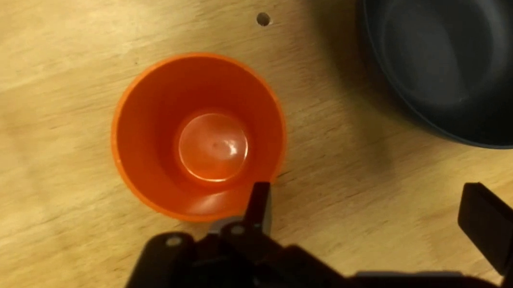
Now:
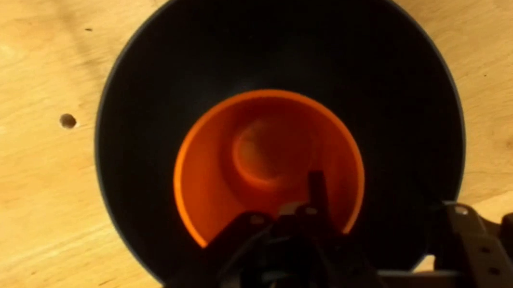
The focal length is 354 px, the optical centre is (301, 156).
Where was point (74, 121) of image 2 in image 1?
[268, 19]
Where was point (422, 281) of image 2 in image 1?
on the gripper
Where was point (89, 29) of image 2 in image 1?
out of view
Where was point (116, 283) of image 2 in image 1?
[293, 175]
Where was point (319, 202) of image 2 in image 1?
on the gripper
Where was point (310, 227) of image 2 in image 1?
on the gripper
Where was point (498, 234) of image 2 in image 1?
on the gripper
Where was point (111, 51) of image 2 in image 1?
out of view
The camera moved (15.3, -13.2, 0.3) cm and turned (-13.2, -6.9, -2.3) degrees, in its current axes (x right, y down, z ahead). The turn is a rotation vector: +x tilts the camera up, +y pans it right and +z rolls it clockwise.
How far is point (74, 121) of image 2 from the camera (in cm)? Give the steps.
Match in image 1: (268, 19)
Lens distortion: small
With the camera's turn undone = (268, 19) rotated by (13.2, 6.9, 2.3) degrees = (317, -86)
Parallax in x = 317 - 74 = 243 px
Pixels from centre = 317 - 301 = 16 px
Depth = (focal length · move right - pixels from centre · move ahead) / parallax = (354 · 15.3 - 16 · 0.3) / 243 = (5416.2 - 4.8) / 243 = 5411.4 / 243 = 22.3 cm
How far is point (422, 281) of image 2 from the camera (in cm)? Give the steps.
Match in image 1: it moves with the camera, so can't triangulate
Depth by eye ≈ 9.4 cm
